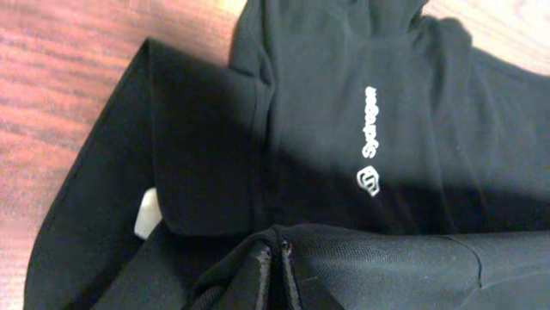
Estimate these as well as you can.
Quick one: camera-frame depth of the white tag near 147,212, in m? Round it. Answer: 0.15 meters
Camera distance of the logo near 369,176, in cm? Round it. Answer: 22 centimeters
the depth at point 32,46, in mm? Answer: 153 millimeters
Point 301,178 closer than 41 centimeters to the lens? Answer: Yes
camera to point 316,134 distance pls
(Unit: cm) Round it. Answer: 21 centimeters
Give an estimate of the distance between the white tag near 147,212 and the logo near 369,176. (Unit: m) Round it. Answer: 0.16 meters
